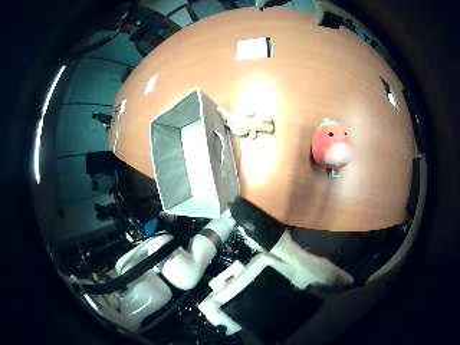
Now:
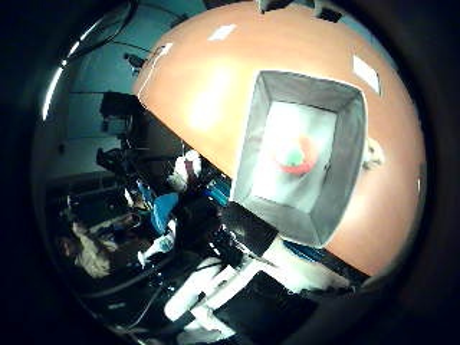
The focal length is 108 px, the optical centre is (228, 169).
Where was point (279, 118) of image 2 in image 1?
[188, 137]
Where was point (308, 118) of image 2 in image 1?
[201, 127]
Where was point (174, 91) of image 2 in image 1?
[135, 142]
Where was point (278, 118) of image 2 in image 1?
[187, 138]
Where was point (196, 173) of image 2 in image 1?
hidden
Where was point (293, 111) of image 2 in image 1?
[194, 127]
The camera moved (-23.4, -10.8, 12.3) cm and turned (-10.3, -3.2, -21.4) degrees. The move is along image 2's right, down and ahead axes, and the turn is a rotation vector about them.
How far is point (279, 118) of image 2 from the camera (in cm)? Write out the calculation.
In image 1: (188, 137)
Lens distortion: too large to triangulate
Estimated depth ≈ 29.8 cm
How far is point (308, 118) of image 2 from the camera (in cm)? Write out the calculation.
In image 1: (201, 127)
Lens distortion: too large to triangulate
Estimated depth ≈ 25.6 cm
